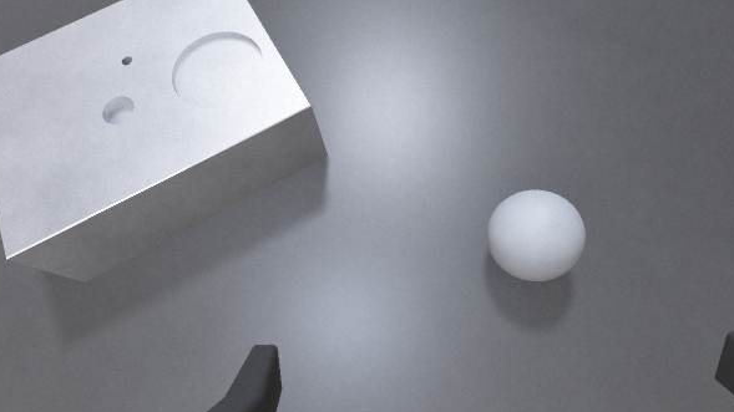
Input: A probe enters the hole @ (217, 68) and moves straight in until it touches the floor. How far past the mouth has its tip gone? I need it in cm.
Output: Approx. 0.3 cm
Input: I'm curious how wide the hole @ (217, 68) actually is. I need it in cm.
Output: Approx. 4.4 cm
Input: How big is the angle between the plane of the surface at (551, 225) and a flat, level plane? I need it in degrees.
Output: Approx. 7°
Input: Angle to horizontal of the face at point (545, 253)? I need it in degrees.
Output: Approx. 40°
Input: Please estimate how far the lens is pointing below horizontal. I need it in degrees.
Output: Approx. 68°
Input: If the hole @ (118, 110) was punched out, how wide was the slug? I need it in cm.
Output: Approx. 1.5 cm
